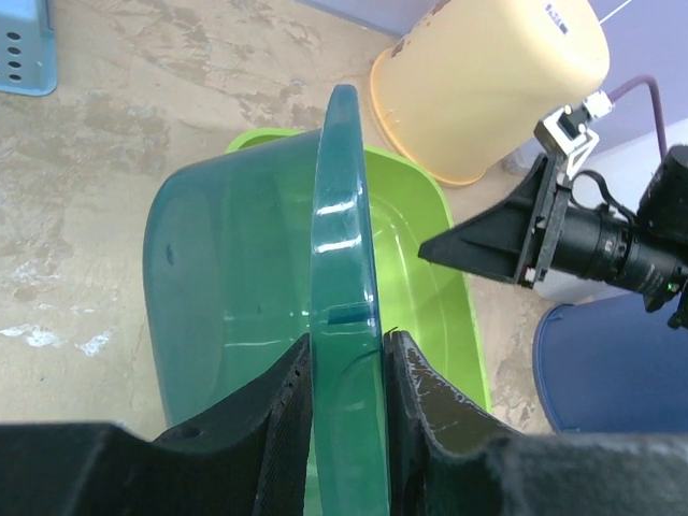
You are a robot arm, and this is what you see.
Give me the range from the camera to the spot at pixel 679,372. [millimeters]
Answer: 504mm
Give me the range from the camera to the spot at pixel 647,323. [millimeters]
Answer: 546mm
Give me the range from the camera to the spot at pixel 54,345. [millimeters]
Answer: 370mm
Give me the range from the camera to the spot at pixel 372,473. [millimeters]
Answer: 133mm
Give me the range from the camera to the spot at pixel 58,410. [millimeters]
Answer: 358mm
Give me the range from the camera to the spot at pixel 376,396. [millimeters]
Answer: 129mm
